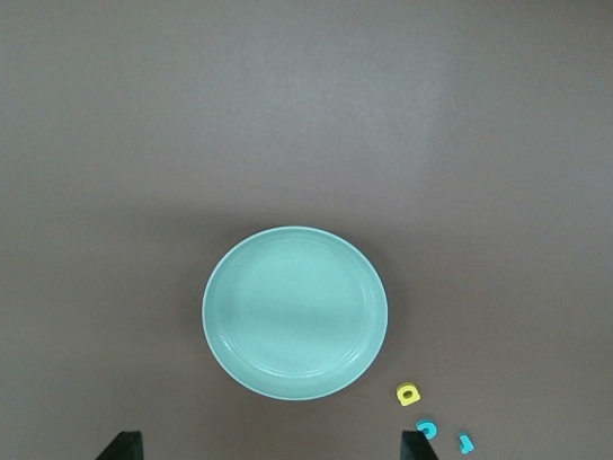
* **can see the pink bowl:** false
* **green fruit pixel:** not visible
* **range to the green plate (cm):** 48.9
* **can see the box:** false
